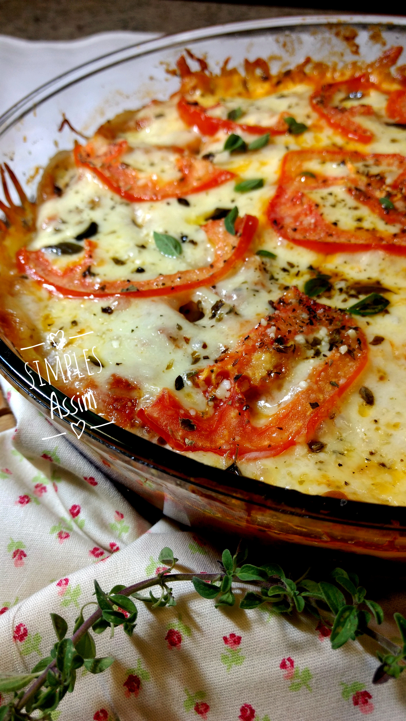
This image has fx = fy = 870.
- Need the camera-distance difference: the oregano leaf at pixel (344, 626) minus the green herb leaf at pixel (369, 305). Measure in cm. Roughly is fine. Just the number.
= -5
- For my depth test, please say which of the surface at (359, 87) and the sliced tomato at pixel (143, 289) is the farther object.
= surface at (359, 87)
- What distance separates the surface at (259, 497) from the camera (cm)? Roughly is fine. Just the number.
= 21
